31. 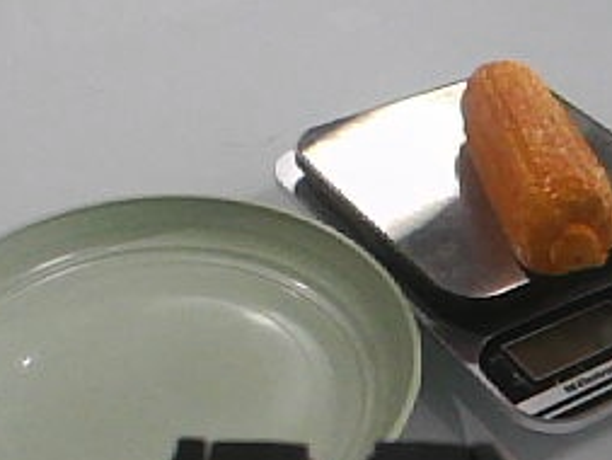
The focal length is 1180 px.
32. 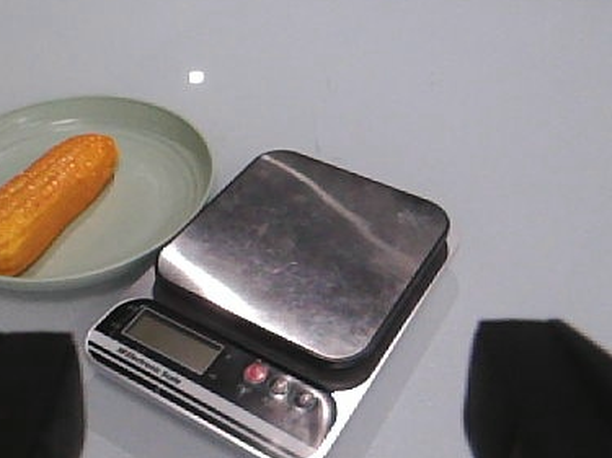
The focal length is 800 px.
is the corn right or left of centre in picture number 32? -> left
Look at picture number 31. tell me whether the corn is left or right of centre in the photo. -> right
